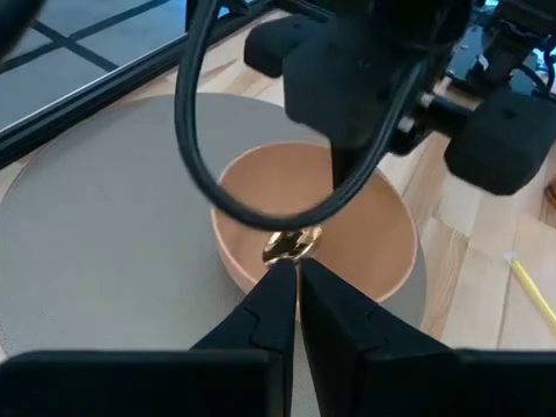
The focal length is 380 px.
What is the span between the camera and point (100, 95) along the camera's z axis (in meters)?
0.392

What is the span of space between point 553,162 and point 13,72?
1976mm

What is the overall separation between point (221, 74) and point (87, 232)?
278 millimetres

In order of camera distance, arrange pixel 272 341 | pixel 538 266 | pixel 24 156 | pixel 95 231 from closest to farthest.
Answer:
1. pixel 272 341
2. pixel 95 231
3. pixel 24 156
4. pixel 538 266

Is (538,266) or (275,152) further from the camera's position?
(538,266)

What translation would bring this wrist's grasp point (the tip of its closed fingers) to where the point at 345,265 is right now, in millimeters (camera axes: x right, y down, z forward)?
(48, 26, 194)

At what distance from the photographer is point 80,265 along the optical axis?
0.931ft

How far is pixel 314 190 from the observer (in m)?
0.326

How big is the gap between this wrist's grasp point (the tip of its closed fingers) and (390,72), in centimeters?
11.0

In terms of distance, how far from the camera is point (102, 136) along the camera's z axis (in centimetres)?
37.3

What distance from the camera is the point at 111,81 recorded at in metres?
0.408

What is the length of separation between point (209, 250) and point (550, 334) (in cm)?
30.8

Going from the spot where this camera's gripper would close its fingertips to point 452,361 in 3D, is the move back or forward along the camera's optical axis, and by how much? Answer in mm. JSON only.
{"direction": "back", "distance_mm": 73}

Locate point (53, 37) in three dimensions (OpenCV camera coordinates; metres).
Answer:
(-1.127, -0.858, 1.835)

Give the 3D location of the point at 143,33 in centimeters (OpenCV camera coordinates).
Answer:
(-73.8, -95.7, 202.0)

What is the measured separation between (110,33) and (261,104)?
191.1 cm

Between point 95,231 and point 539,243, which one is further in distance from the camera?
point 539,243

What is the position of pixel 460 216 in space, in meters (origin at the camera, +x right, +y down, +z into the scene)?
(0.195, 0.008, 0.407)

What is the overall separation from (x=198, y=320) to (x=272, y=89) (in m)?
0.320

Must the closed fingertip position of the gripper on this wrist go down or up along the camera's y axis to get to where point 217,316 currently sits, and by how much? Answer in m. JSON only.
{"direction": "down", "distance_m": 0.062}

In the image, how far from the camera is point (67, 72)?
168.5 cm

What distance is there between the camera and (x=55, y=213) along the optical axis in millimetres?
308

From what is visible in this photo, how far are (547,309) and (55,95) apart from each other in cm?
181.7

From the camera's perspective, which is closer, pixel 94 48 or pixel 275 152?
pixel 275 152

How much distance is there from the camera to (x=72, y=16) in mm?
1980

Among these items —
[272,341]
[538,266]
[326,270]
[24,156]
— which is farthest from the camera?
[538,266]

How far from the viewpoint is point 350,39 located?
0.179m
